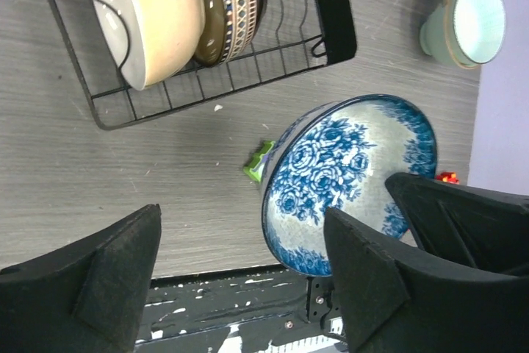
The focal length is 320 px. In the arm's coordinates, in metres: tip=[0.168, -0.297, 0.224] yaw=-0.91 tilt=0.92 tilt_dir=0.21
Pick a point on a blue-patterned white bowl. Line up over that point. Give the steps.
Blue-patterned white bowl: pixel (361, 139)
Going straight down, the gripper lands at: (145, 182)
Offset right in the picture ≈ 0.106 m
Offset up in the picture ≈ 0.040 m
Picture right, in the arm's axes = (cos(yaw), sin(yaw)) = (cos(-0.91), sin(-0.91)) = (0.614, -0.790)
Picture up, in the arm's axes = (-sin(yaw), cos(yaw)) = (0.790, 0.614)
Move = offset right · picture right + offset up · picture up = 0.106 · (0.614, -0.790) + 0.040 · (0.790, 0.614) = (0.097, -0.059) m
Goal = tip + move = (0.168, -0.297) + (0.097, -0.059) = (0.265, -0.356) m
Distance to move = √(0.097² + (-0.059)²) = 0.114 m
Lined up already (within 0.02 m)? 0.114 ≥ 0.02, so no
